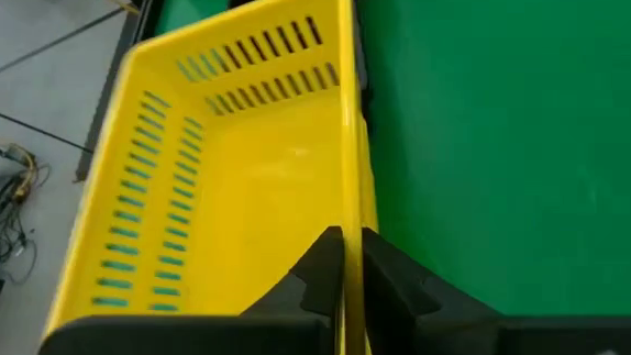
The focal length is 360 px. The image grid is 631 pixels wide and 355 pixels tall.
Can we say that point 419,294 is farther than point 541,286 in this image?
No

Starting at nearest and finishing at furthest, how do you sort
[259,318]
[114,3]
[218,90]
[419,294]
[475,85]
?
1. [259,318]
2. [419,294]
3. [218,90]
4. [475,85]
5. [114,3]

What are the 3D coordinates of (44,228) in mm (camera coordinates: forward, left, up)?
(1922, 1481, -277)

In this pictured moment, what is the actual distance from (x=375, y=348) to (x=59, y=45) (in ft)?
11.87

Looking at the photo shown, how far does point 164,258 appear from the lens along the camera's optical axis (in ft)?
0.59

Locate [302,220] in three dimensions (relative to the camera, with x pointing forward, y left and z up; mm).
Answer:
(177, 6, -21)

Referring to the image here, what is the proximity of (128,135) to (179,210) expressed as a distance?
0.154ft

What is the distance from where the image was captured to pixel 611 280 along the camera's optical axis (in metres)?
0.17

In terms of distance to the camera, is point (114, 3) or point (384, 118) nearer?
point (384, 118)

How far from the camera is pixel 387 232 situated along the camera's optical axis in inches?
9.25

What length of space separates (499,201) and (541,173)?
29 millimetres

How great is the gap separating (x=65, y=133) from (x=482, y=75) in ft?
8.43

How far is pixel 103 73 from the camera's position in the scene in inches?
91.01

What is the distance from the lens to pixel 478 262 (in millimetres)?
204

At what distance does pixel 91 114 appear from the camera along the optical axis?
2.15 m

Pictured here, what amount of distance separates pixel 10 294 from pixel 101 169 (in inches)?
89.92

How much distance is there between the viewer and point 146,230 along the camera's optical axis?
0.17 meters

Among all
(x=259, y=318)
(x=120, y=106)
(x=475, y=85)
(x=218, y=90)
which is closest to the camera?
(x=259, y=318)

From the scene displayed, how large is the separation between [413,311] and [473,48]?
0.858 feet

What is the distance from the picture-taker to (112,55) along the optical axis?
2.37m

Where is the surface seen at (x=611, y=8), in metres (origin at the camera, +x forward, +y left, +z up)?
(0.236, -0.196, 0.112)

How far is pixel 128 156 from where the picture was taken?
0.17 meters

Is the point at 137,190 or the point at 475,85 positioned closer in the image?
the point at 137,190
